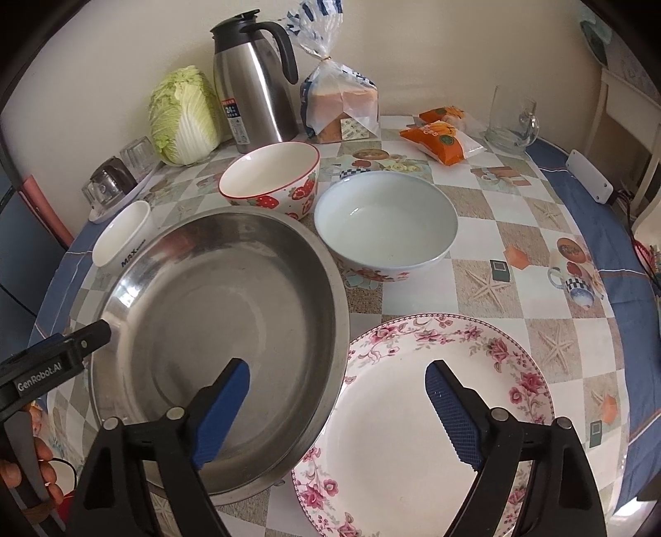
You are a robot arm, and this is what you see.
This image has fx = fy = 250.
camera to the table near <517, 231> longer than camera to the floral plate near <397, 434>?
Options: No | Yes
Yes

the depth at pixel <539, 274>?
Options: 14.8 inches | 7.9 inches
7.9 inches

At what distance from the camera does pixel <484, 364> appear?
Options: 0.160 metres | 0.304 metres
0.160 metres

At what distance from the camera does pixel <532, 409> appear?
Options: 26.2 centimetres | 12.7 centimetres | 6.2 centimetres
12.7 centimetres

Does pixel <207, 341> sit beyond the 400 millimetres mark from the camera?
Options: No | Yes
No

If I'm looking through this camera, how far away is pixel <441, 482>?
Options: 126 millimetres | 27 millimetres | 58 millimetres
126 millimetres

